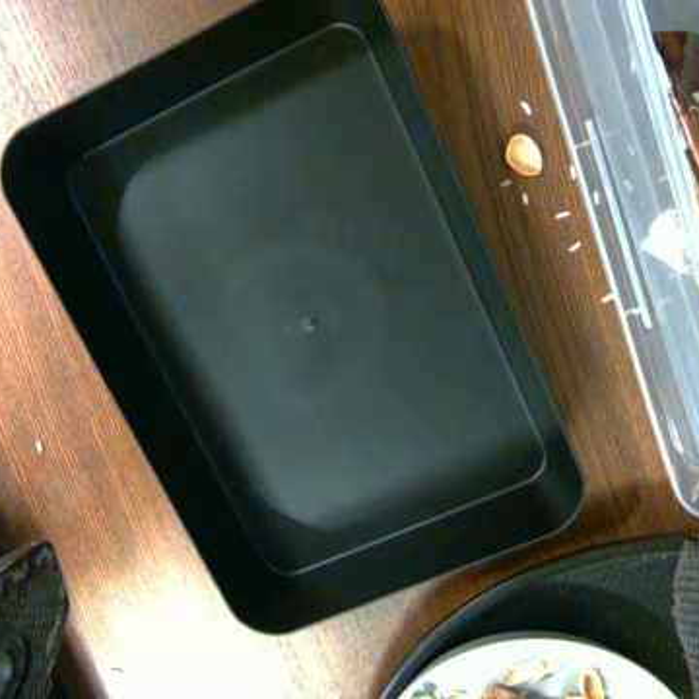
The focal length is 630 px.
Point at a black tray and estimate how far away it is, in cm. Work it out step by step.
Location: (237, 197)
Edges: (173, 50), (401, 586)
Size in the image = √((401 − 173)² + (586 − 50)²) = 582 px
Real size ≈ 27.5 cm
Depth = focal length × real size / size in the image = 630 × 27.5 / 582 = 29.8 cm
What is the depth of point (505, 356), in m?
0.323
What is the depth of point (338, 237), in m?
0.315
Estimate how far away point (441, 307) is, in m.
0.320
